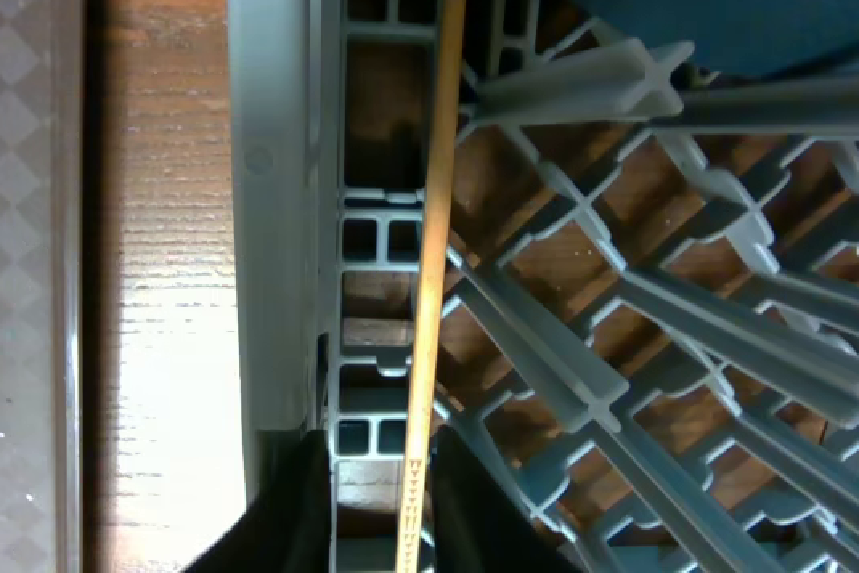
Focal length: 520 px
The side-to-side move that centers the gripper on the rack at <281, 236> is 1.2cm to the left.
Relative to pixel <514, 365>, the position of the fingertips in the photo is lower.
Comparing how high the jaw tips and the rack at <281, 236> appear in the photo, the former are lower.
